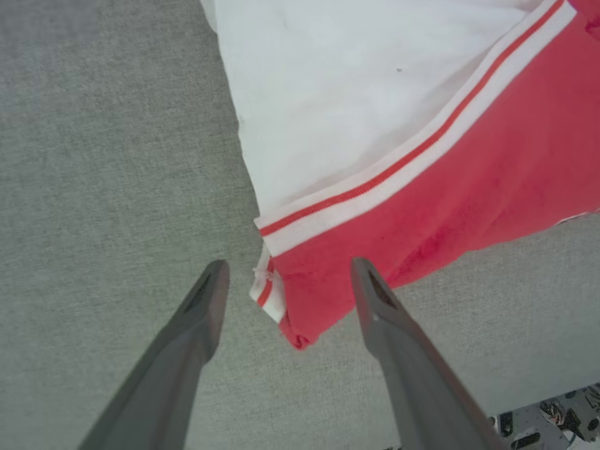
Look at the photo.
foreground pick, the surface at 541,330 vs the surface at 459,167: the surface at 459,167
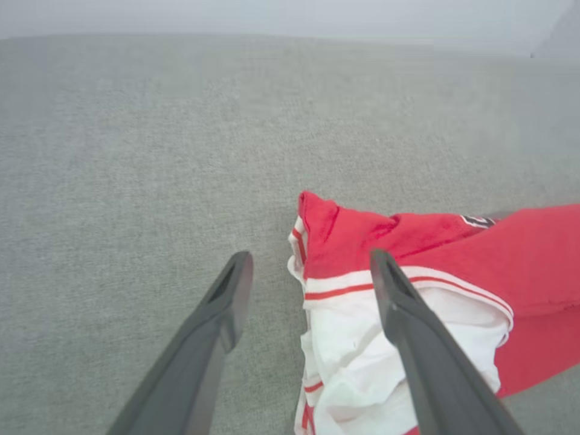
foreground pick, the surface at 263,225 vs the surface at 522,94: the surface at 263,225
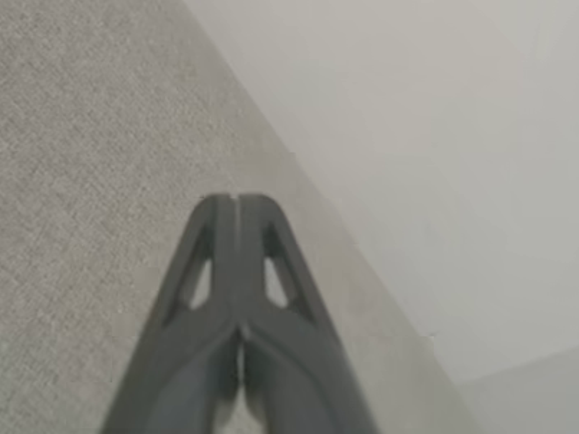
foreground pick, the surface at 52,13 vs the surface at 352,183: the surface at 52,13
